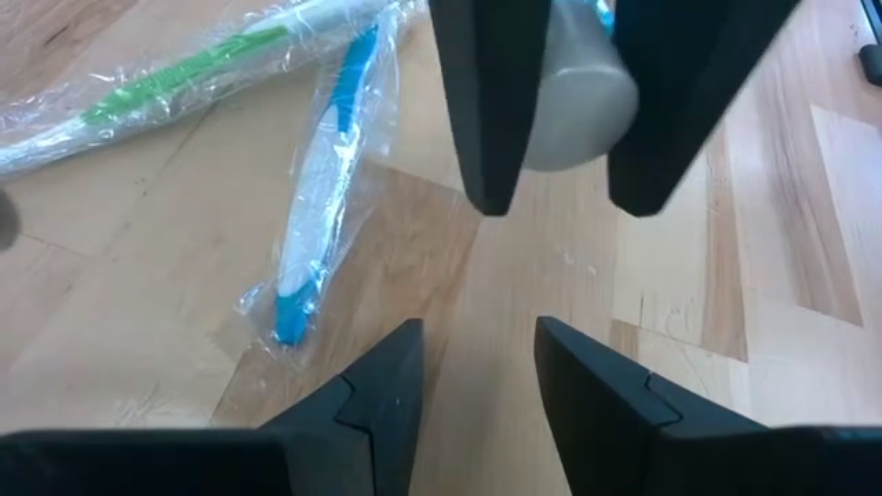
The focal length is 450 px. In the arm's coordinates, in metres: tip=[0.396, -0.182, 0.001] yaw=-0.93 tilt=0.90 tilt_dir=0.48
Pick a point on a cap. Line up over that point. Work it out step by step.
Cap: at (580, 95)
Spot straight below the gripper: (476, 341)
Gap right in the image ≈ -0.003 m
Gap up in the image ≈ 0.011 m
Image right, in the arm's axes = (cos(yaw), sin(yaw)) = (cos(-0.93), sin(-0.93)) = (0.598, -0.802)
Image up, in the arm's axes = (-sin(yaw), cos(yaw)) = (0.802, 0.598)
Move = gap right * image right + gap up * image up = -0.003 * (0.598, -0.802) + 0.011 * (0.802, 0.598) = (0.007, 0.009) m
Target = tip + move = (0.396, -0.182) + (0.007, 0.009) = (0.403, -0.173) m
Length of the move = sqrt(0.007^2 + 0.009^2) = 0.011 m
Lined up before the move (within 0.02 m)? 0.011 < 0.02, so yes
